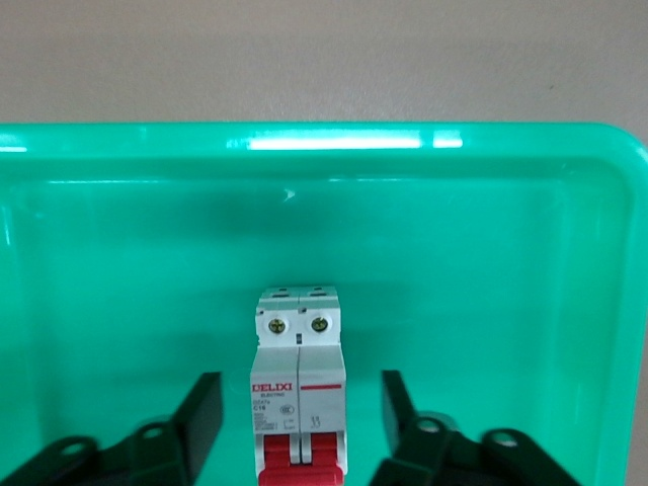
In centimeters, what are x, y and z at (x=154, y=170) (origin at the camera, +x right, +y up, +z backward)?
(-8.0, 3.4, -18.1)

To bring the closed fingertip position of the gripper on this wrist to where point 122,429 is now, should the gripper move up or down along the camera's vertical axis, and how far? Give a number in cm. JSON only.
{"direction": "down", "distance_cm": 4.2}

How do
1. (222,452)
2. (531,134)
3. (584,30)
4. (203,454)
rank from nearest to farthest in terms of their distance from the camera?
(203,454) < (531,134) < (584,30) < (222,452)

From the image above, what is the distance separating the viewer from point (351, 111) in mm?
190

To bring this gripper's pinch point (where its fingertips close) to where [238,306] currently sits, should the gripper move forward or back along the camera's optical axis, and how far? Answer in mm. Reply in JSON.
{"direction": "forward", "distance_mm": 41}

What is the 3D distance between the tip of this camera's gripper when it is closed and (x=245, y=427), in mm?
76

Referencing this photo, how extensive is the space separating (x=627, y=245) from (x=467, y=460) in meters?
0.135

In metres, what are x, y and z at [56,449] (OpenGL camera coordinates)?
(-0.070, -0.053, -0.101)

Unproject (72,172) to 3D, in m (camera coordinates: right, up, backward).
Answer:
(-0.120, 0.034, -0.183)

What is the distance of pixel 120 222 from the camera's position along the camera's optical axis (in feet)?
0.639

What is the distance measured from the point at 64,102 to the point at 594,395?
0.297 m

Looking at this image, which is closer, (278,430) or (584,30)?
(278,430)

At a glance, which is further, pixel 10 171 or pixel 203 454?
pixel 10 171

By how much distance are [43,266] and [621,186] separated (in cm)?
27.9

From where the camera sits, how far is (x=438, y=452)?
0.329 feet

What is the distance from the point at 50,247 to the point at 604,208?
27.0cm

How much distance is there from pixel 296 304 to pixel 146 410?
11.5 centimetres

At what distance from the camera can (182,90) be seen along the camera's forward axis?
0.609 ft

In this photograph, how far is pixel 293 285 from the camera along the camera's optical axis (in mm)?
204

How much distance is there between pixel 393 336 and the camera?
21.0 centimetres

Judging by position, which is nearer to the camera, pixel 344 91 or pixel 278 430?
pixel 278 430

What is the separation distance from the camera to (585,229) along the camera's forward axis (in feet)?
0.628

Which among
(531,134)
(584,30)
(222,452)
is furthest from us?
(222,452)

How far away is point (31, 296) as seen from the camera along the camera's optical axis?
0.655 ft

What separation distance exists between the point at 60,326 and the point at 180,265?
0.237 ft

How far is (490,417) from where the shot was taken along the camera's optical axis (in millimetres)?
221

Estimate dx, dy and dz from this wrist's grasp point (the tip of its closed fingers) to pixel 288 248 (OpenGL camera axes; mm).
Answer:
(-9, 58, -36)
